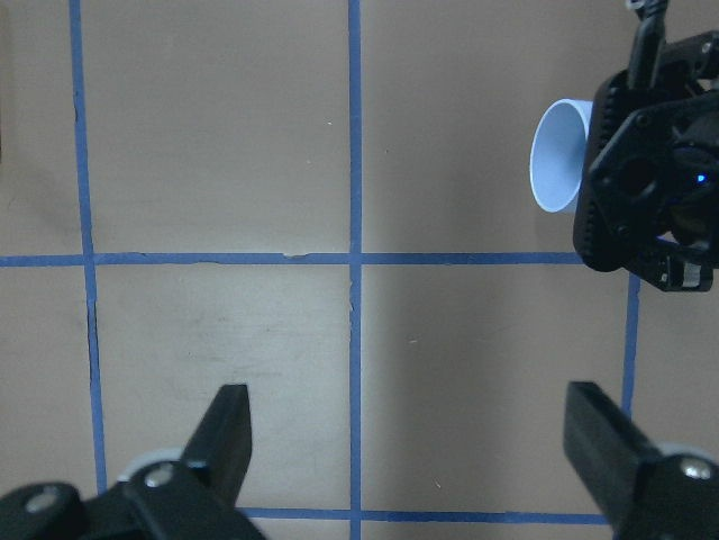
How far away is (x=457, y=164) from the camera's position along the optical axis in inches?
17.67

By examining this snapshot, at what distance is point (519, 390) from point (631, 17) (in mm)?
327

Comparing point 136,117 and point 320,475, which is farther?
point 320,475

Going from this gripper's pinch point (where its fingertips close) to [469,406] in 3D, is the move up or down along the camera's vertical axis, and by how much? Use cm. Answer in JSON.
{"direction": "down", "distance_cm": 8.6}

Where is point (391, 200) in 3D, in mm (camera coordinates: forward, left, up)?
(455, -20, 58)

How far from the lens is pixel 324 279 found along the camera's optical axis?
46.6 cm

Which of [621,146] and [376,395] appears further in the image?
[376,395]

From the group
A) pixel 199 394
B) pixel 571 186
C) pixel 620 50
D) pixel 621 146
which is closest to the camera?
pixel 621 146

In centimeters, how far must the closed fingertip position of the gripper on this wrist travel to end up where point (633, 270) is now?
18.3

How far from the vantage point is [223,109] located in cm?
45.3

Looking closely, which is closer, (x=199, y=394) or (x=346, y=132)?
(x=346, y=132)

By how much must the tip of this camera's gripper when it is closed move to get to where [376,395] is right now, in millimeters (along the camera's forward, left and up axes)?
(316, 4, -76)

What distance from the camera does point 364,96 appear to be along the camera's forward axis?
44.6 centimetres

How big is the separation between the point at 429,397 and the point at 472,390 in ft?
0.13

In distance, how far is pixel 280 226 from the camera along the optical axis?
462 millimetres

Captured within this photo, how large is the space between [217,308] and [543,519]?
35.4 centimetres

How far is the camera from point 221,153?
457mm

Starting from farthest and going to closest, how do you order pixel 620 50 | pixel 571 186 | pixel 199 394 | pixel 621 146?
1. pixel 199 394
2. pixel 620 50
3. pixel 571 186
4. pixel 621 146

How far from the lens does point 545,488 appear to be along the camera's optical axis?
0.48 m

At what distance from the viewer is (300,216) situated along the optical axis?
0.46 m

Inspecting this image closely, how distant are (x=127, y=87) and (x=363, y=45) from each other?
20.7 cm

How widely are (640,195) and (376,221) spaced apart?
0.24 metres

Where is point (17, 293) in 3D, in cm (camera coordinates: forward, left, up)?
(48.0, 32.2, -2.3)

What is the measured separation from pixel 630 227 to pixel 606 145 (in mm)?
44

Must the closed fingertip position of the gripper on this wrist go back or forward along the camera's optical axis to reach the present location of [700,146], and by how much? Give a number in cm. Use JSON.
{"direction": "forward", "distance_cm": 6.9}

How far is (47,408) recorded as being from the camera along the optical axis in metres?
0.49

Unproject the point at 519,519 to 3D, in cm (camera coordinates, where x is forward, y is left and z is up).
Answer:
(48.2, -13.9, -23.0)
